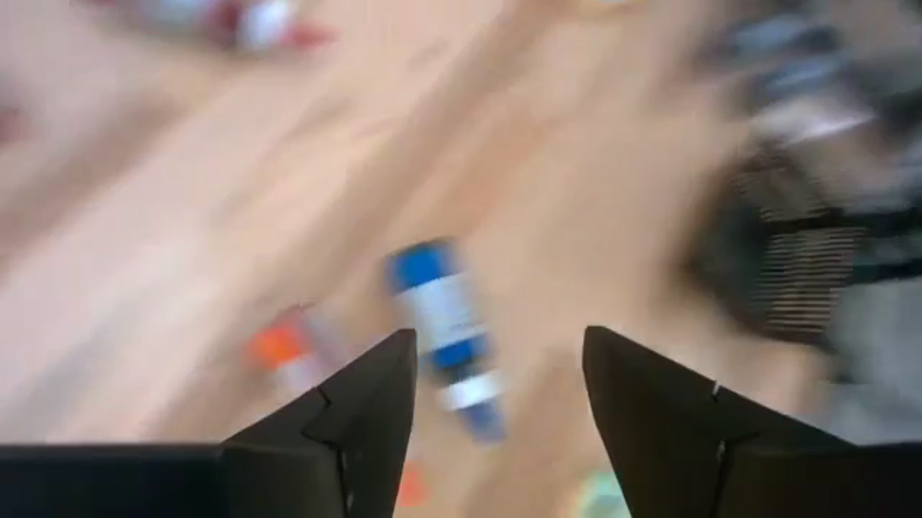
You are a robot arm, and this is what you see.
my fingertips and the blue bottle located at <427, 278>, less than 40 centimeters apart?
yes
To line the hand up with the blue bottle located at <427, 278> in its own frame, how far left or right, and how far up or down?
left: 3.2 centimeters, then down: 4.3 centimeters
